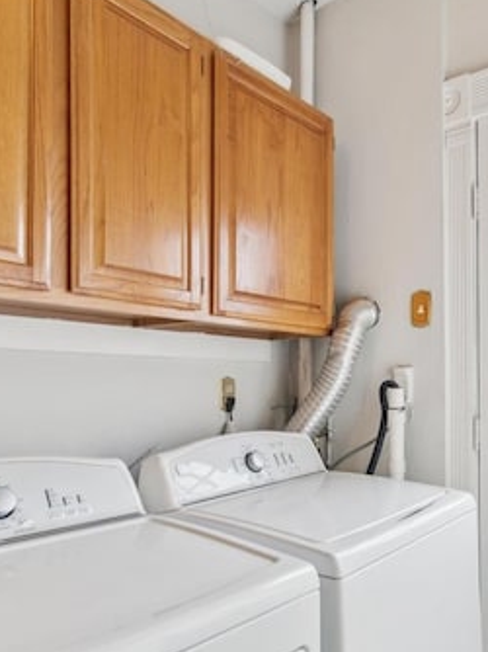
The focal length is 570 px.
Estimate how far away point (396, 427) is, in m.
1.92
